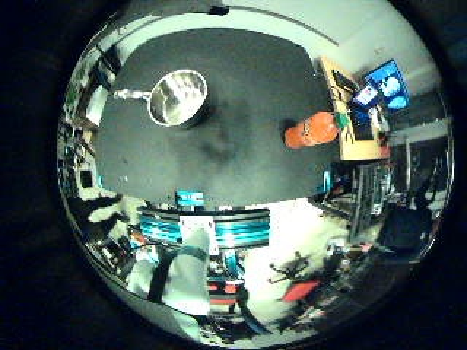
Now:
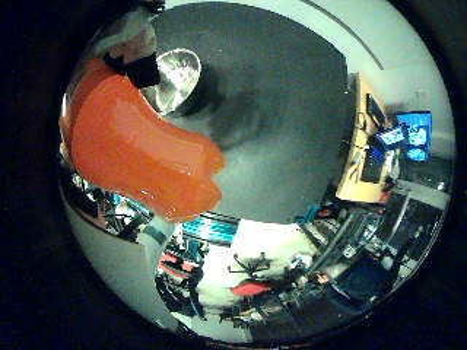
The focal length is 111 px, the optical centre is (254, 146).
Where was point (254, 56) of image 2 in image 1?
[237, 68]
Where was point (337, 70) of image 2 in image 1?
[302, 60]
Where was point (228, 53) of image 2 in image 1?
[216, 71]
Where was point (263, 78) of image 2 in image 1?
[250, 83]
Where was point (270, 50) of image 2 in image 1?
[247, 61]
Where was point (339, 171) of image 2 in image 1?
[335, 146]
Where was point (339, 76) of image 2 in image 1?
[305, 64]
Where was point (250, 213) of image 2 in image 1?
[278, 193]
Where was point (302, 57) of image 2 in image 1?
[273, 60]
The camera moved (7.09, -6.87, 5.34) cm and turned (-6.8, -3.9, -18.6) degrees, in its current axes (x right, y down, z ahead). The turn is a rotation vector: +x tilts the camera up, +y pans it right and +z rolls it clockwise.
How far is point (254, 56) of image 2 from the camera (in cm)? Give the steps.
In image 1: (237, 68)
Lens distortion: too large to triangulate
Depth ≈ 31.8 cm
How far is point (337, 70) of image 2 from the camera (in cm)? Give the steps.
In image 1: (302, 60)
Lens distortion: too large to triangulate
Depth ≈ 38.6 cm
